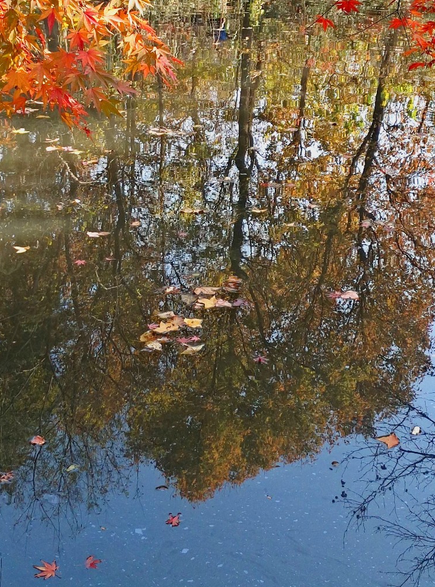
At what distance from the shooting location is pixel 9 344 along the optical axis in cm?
378

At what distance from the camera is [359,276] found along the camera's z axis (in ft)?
14.6

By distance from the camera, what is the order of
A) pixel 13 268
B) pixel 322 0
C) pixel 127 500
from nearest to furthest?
pixel 127 500 < pixel 13 268 < pixel 322 0

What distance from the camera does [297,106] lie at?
7.23m

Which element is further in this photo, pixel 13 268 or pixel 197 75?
pixel 197 75

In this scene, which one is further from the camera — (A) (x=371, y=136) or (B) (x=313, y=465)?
(A) (x=371, y=136)

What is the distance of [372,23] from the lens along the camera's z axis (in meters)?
10.8

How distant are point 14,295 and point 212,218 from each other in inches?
53.9

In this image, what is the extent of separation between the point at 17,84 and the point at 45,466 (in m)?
1.37

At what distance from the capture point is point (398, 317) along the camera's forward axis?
4171 mm

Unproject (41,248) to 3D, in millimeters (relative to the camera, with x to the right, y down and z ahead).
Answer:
(-937, -247, 4560)

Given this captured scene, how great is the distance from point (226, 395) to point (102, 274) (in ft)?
3.71

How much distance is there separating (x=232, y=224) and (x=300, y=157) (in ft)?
4.46

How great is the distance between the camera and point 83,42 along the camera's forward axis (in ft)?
8.96

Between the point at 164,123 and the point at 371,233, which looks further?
the point at 164,123

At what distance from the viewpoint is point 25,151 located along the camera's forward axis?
5.98 meters

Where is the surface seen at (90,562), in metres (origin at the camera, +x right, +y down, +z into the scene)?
(-0.39, 0.82, 2.76)

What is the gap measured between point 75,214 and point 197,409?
1917 mm

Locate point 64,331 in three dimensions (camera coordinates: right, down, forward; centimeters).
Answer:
(-69, 16, 390)

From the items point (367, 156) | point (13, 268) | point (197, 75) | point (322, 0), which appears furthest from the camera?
point (322, 0)

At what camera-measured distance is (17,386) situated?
355cm

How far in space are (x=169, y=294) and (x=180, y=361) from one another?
1.98 ft

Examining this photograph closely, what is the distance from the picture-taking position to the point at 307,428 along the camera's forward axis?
11.3 feet
